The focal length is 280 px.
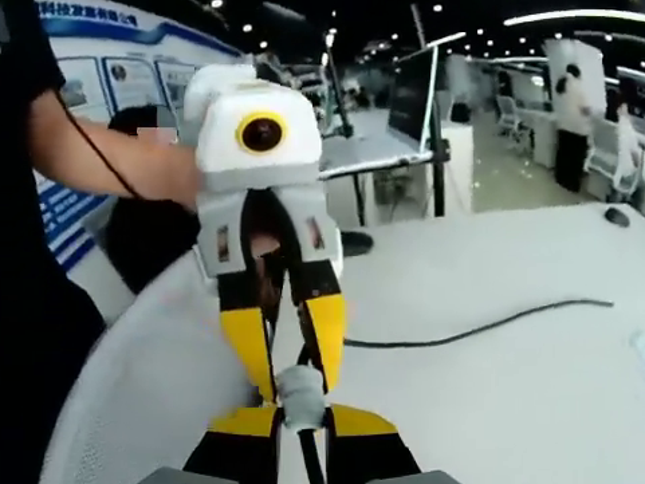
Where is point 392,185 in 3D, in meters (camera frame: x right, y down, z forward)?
(0.716, -0.579, 2.810)

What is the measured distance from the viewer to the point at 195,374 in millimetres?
278

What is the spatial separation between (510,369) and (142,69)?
99.89 inches

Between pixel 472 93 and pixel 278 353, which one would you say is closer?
pixel 278 353

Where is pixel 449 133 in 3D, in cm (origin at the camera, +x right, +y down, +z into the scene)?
(87.0, -74.4, 169.1)

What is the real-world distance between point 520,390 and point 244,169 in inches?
14.32

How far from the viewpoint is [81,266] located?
3.354 ft

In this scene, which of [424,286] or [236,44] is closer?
[424,286]

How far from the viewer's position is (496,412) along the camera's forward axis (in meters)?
0.229

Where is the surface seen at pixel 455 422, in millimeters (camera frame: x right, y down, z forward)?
(148, 186, 234)

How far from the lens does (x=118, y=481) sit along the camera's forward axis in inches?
5.04

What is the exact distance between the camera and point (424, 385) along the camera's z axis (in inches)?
11.19

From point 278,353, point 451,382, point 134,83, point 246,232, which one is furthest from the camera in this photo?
point 134,83

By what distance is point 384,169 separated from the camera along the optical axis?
1.910ft

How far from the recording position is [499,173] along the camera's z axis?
291.8 centimetres

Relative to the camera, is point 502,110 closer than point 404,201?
No

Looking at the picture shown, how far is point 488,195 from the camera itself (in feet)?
8.230

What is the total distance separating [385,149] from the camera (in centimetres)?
64.2

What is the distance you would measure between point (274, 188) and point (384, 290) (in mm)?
313

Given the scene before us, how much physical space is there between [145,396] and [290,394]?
21.5 centimetres

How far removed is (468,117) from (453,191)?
12.081ft

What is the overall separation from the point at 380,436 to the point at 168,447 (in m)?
0.258

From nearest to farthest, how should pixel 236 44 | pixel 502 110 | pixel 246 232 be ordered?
pixel 246 232, pixel 236 44, pixel 502 110
